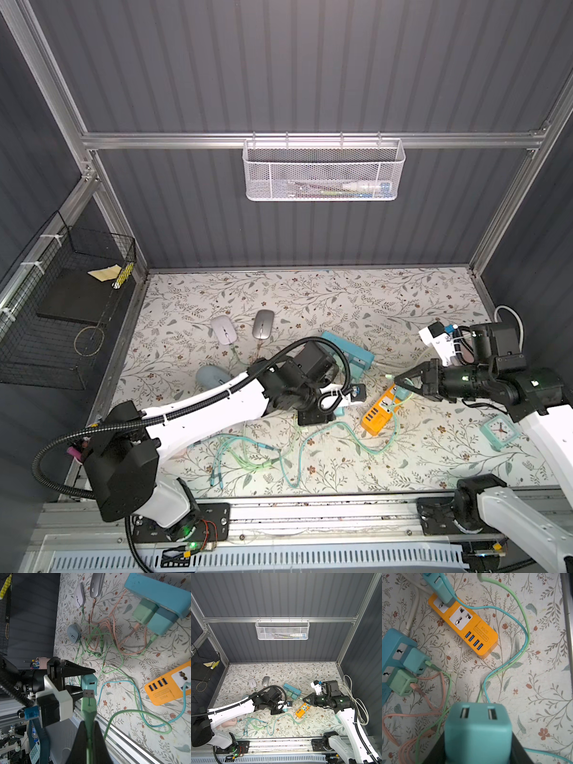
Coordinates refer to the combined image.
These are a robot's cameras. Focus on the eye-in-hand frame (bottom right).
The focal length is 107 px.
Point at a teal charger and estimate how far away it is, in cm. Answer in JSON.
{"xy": [477, 726], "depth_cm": 6.4}
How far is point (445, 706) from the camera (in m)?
0.221
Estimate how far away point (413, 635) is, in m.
0.250
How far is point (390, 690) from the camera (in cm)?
23.7
